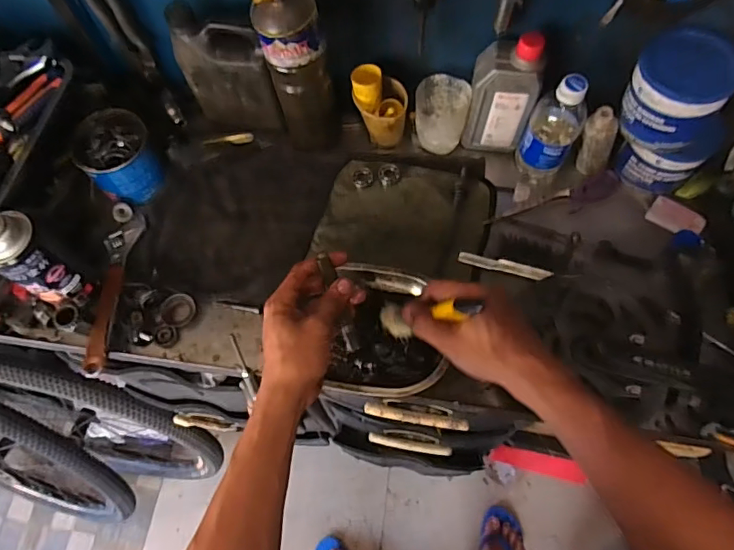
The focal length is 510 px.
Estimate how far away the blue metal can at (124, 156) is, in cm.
70.1
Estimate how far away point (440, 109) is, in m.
0.67
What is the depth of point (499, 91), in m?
0.64
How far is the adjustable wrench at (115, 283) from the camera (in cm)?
66.3
